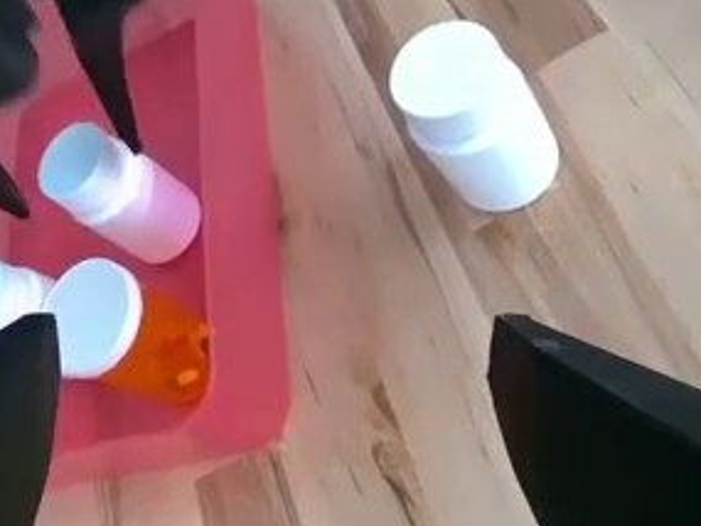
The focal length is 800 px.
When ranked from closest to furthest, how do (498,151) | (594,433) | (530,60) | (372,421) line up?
(594,433) → (498,151) → (372,421) → (530,60)

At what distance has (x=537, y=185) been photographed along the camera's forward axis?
29.8cm

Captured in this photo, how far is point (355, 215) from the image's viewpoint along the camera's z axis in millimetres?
336

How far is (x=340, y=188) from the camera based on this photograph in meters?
0.34

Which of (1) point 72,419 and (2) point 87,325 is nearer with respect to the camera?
(2) point 87,325

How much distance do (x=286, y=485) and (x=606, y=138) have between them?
17.2 centimetres

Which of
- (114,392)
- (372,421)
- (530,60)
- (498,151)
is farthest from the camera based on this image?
(114,392)

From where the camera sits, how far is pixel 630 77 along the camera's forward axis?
30.7 centimetres

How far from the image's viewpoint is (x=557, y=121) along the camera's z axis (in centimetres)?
31.2

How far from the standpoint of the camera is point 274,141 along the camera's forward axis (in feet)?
1.21

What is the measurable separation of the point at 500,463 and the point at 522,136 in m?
0.11

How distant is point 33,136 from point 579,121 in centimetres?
30.5

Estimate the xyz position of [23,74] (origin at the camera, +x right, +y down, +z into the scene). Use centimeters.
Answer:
(-8.9, -5.1, 20.4)

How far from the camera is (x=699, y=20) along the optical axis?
30.3 cm

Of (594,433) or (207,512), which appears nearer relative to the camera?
(594,433)

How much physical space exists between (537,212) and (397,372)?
77mm

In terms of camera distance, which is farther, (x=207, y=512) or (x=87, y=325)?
(x=207, y=512)

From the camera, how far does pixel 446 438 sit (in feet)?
0.94

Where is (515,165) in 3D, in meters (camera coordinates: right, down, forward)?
(0.054, -0.033, 0.281)

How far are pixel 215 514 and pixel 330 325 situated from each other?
0.09m

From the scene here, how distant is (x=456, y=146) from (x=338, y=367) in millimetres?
100

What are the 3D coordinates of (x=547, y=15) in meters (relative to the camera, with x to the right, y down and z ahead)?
(0.077, -0.099, 0.331)

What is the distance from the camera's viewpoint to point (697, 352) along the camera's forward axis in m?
0.27
